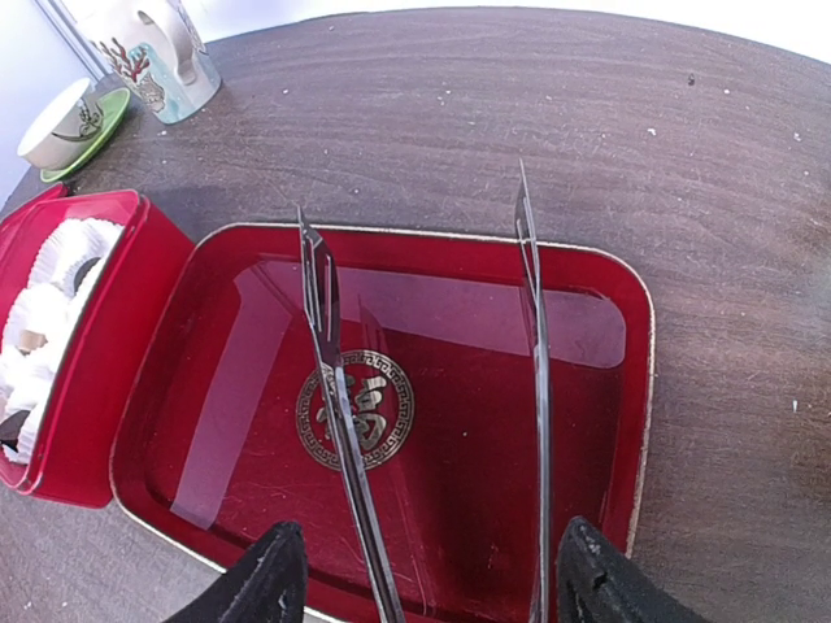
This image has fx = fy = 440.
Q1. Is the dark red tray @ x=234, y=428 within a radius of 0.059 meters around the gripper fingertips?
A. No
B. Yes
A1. A

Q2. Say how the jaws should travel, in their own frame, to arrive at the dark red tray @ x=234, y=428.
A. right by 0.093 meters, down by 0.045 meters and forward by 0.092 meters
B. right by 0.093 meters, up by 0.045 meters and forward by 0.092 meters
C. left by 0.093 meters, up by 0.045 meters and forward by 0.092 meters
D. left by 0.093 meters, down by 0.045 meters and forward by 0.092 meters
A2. D

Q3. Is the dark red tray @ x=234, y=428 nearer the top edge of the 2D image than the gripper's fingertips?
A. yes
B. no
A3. A

